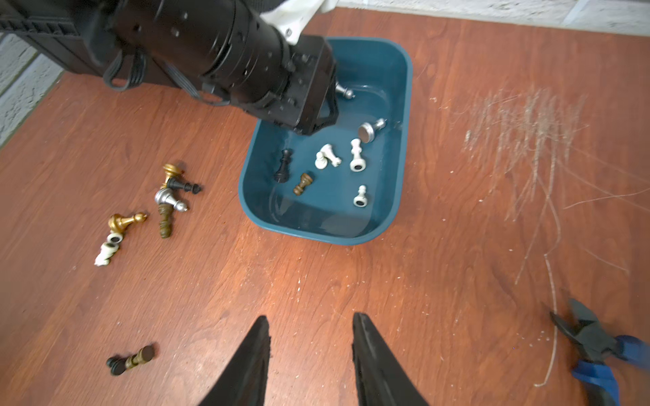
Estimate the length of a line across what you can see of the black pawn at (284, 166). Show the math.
Real size ≈ 4.5 cm
Endpoints: (279, 182), (290, 150)
Apparent size = √((290 - 279)² + (182 - 150)²) = 34 px
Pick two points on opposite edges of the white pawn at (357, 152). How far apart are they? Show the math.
Real size ≈ 4.2 cm
Endpoints: (357, 138), (357, 171)
Apparent size = 171 - 138 = 33 px
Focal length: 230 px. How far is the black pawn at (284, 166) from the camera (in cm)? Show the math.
Depth = focal length × real size / apparent size = 230 × 4.5 / 34 = 30.4 cm
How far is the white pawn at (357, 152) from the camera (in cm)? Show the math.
Depth = focal length × real size / apparent size = 230 × 4.2 / 33 = 29.3 cm
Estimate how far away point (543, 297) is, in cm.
22.3
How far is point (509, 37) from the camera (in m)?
0.335
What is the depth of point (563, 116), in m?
0.281
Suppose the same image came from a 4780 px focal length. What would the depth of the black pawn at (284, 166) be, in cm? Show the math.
Depth = focal length × real size / apparent size = 4780 × 4.5 / 34 = 632.6 cm
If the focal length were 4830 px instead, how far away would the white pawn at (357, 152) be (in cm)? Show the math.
Depth = focal length × real size / apparent size = 4830 × 4.2 / 33 = 614.7 cm
